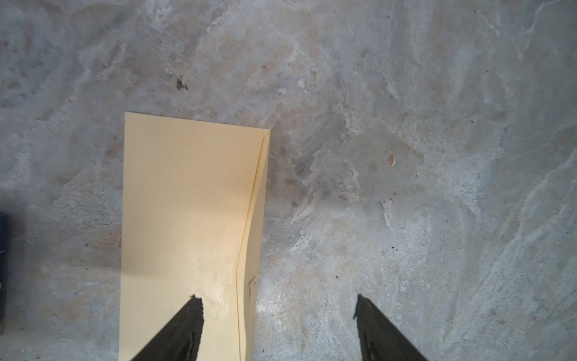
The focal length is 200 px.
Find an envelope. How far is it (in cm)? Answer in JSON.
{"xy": [195, 166], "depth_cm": 16.0}
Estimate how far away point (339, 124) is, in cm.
16.3
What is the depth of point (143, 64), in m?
0.15
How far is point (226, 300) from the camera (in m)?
0.17
